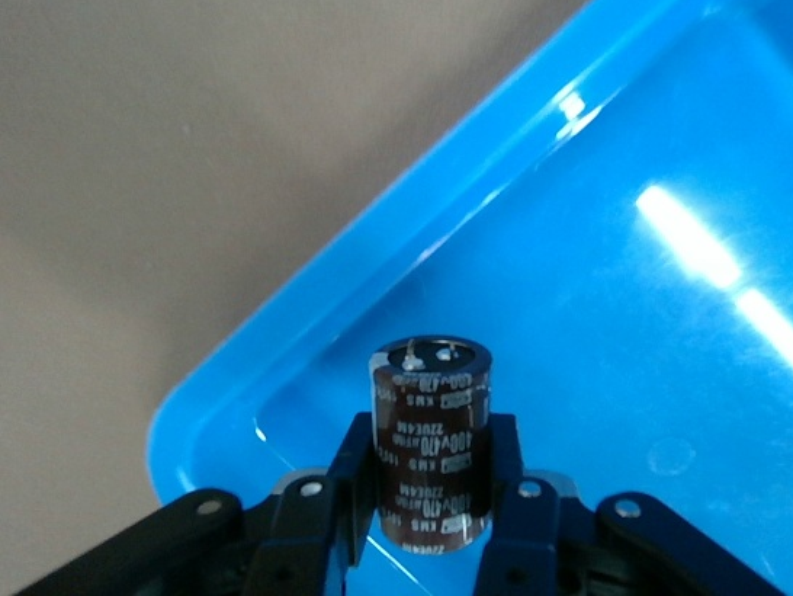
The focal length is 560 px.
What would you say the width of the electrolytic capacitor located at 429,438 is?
27 millimeters.
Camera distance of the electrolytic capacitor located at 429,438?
129 millimeters.
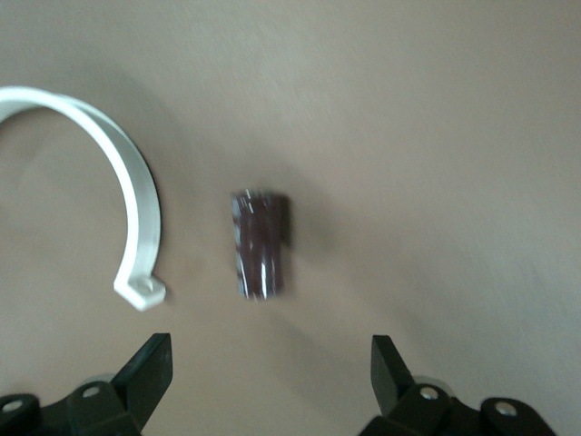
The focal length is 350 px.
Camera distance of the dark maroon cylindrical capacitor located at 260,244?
203 millimeters.
